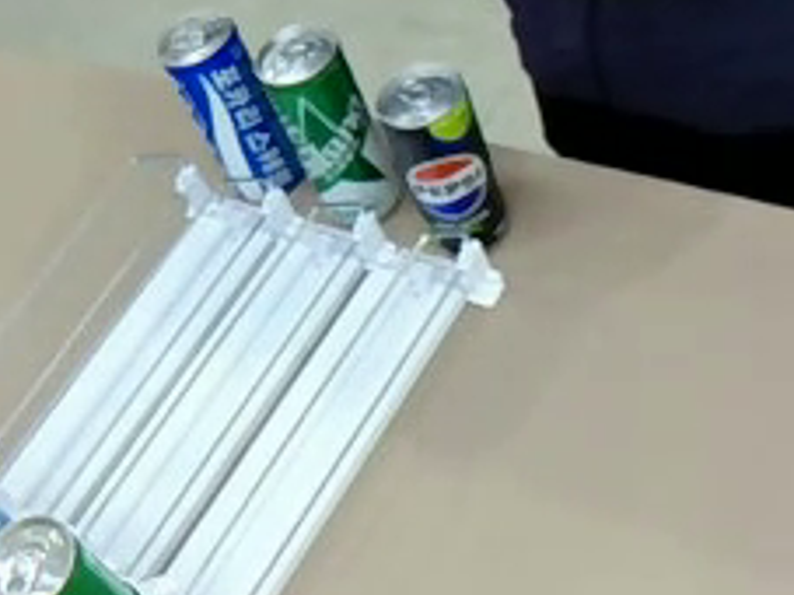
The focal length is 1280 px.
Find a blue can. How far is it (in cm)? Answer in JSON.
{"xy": [208, 61], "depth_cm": 75.9}
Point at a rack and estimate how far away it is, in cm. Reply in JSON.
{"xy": [194, 428], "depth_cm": 74.7}
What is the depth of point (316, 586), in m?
0.664
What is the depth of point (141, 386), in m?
0.781
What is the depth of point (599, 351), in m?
0.691
